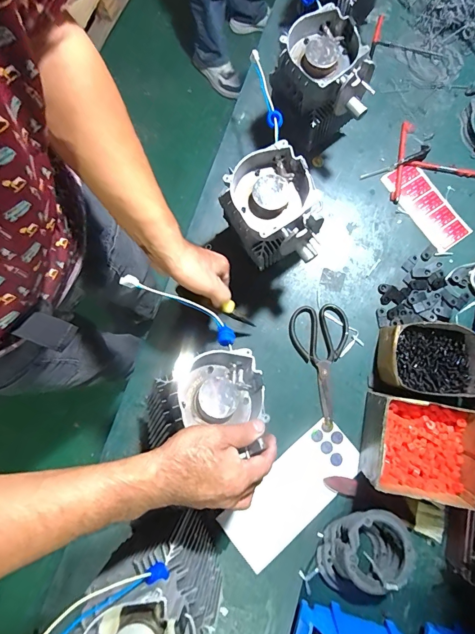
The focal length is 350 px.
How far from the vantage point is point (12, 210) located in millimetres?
296

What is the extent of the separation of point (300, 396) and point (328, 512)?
188 millimetres

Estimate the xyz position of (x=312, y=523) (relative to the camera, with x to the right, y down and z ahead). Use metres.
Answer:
(0.130, 0.332, 0.614)

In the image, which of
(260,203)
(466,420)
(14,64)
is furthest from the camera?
(466,420)

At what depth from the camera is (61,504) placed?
32.8cm

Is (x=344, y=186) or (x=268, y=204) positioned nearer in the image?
(x=268, y=204)

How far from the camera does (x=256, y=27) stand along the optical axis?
1361 millimetres

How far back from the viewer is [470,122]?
64.0 cm

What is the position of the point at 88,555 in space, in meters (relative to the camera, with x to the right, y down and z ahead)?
(-0.222, 0.360, 0.629)

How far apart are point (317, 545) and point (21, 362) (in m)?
0.545

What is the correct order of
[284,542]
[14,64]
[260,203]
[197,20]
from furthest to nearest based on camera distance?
[197,20] > [284,542] > [260,203] > [14,64]

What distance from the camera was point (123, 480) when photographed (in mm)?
352

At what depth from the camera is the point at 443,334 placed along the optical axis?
0.568 meters

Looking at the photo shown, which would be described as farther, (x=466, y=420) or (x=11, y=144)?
(x=466, y=420)

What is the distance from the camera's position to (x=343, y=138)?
0.658 metres

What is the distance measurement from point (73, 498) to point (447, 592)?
60.0 centimetres

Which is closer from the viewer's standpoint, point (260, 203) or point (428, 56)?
point (260, 203)

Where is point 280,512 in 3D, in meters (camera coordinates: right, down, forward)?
(0.077, 0.313, 0.618)

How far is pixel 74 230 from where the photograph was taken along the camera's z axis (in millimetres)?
491

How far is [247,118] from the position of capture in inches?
27.06

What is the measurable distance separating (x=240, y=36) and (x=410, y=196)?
1.302 meters

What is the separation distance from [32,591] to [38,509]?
1287 mm

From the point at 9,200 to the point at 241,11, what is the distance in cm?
156.8
